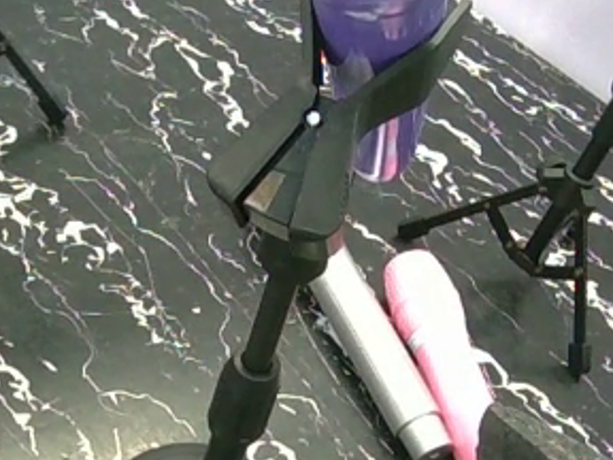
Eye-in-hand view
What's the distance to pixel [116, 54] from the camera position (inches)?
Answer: That's 28.5 in.
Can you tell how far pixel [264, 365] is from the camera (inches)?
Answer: About 12.1 in from the camera.
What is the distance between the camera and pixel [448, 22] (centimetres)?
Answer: 22.4 cm or so.
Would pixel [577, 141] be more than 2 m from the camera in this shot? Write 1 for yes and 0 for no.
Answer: 0
